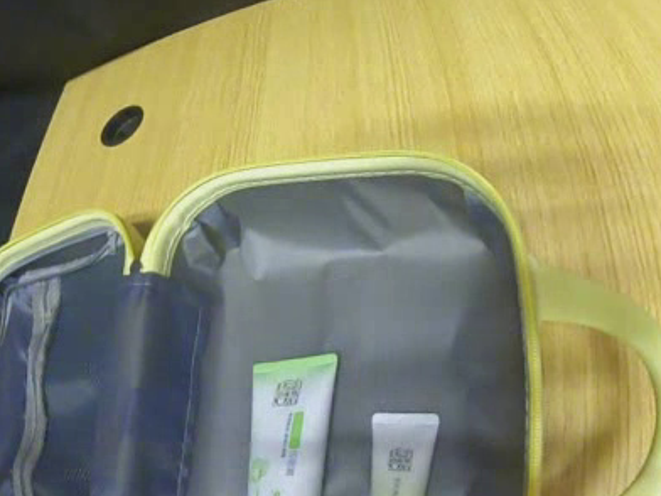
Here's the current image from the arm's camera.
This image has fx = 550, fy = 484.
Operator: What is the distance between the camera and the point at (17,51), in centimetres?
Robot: About 51 centimetres from the camera.
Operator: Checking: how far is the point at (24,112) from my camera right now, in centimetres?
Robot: About 61 centimetres from the camera.
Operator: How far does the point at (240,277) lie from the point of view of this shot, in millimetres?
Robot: Roughly 362 millimetres from the viewpoint.
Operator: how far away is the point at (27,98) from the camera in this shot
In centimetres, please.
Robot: It's roughly 60 centimetres from the lens.
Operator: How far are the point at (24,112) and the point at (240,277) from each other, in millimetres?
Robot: Around 469 millimetres.
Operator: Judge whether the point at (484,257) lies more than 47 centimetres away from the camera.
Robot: No.
